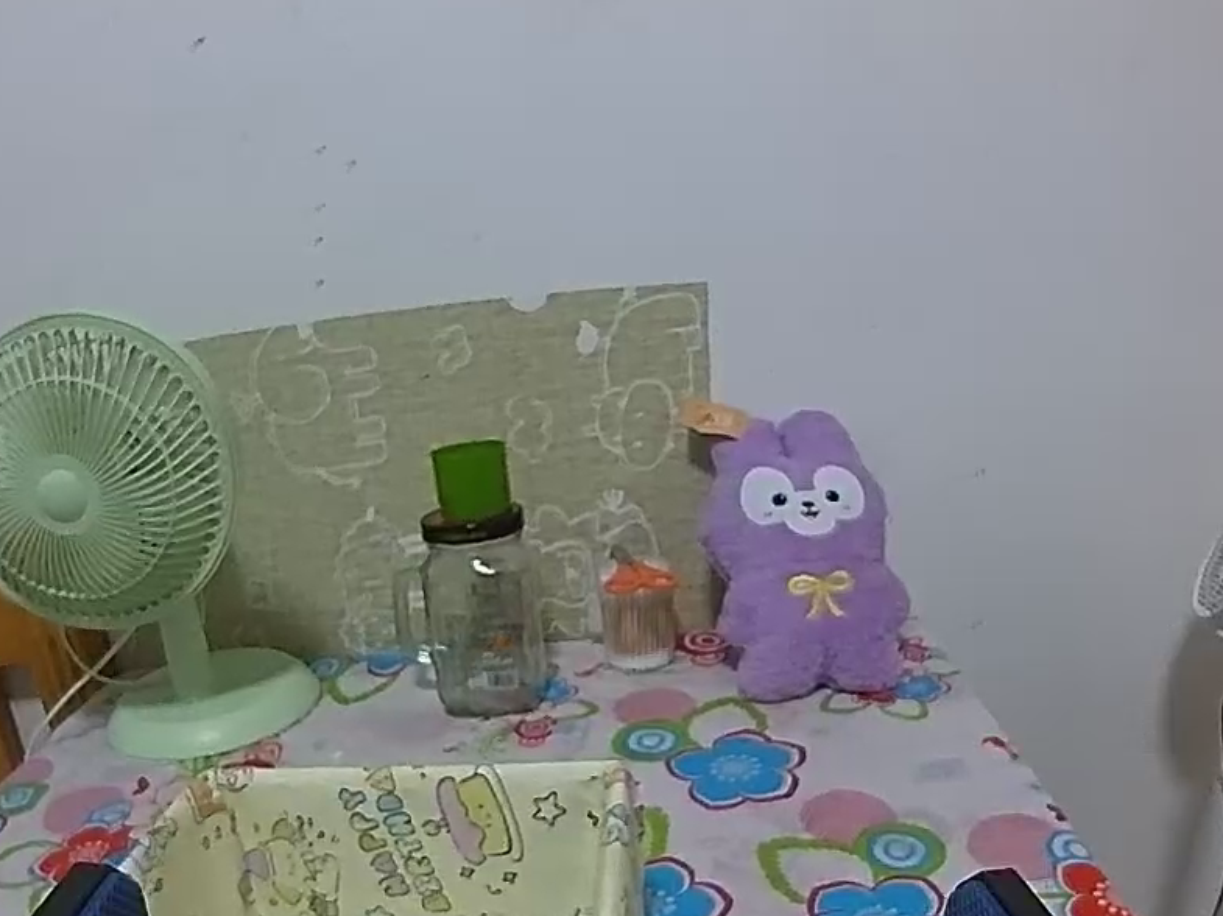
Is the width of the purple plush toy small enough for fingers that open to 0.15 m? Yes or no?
Yes

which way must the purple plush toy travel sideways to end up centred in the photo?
left

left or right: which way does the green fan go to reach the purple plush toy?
right

